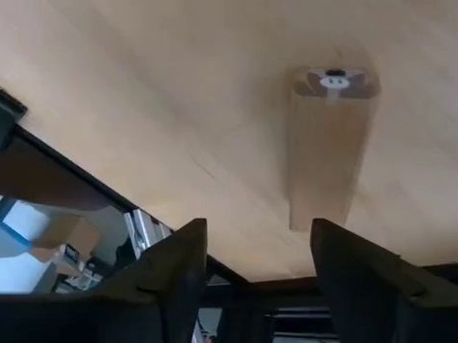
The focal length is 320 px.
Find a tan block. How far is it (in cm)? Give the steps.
Pixel: (328, 144)
Edges: (287, 137), (365, 145)
Span in the image = √((365 − 287)² + (145 − 137)²) = 78 px
Real span ≈ 2.6 cm
Distance = focal length × real span / span in the image = 320 × 2.6 / 78 = 10.7 cm
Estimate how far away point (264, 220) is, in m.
0.170
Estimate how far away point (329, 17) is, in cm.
8.5
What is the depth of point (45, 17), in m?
0.107
